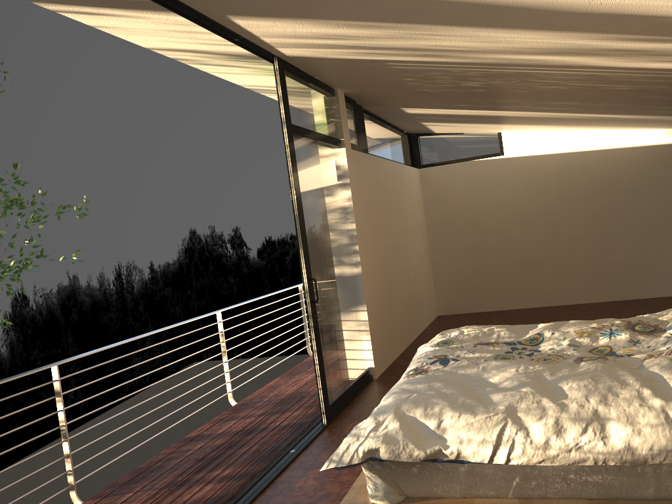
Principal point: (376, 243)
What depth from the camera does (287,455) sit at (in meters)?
3.43

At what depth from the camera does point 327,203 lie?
4.40 m

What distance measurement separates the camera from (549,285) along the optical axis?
24.1 ft

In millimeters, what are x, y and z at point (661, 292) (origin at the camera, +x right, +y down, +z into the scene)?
(3437, 591, 6990)

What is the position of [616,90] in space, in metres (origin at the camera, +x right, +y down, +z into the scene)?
(1.94, -1.23, 4.68)

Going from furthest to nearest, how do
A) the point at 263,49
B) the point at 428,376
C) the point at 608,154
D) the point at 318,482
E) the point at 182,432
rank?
the point at 182,432
the point at 608,154
the point at 263,49
the point at 318,482
the point at 428,376

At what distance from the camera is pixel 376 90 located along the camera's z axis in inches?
193

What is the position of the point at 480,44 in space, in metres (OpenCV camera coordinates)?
(0.62, -1.18, 3.44)

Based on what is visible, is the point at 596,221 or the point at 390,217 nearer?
the point at 390,217

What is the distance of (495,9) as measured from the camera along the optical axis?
9.26 feet

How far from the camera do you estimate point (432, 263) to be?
7.75 metres

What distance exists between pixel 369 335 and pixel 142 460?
23955 millimetres

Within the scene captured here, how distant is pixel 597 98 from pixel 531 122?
1.50 m

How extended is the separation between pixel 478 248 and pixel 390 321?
2.45 metres

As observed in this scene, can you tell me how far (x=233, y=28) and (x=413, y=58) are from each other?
1.19 m

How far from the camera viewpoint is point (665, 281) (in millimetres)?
6970

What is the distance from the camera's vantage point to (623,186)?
703cm

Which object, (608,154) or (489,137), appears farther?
(489,137)

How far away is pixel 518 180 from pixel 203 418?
25.9 meters

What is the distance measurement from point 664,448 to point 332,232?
9.71ft

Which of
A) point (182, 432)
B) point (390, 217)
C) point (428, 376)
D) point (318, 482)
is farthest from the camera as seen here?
point (182, 432)

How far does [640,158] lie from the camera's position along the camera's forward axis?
6.97 meters

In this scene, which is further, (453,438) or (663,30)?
(663,30)
